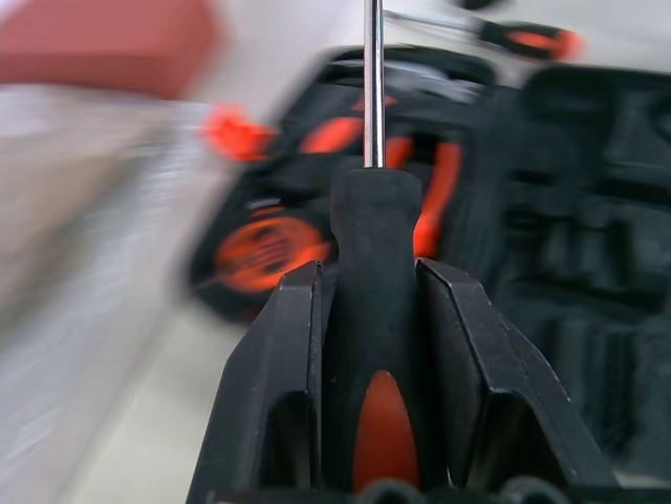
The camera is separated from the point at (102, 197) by 278 mm.
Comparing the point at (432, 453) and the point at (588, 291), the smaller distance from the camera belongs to the point at (432, 453).
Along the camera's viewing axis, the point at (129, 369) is 218 mm out.
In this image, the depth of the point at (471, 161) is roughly 236 mm.
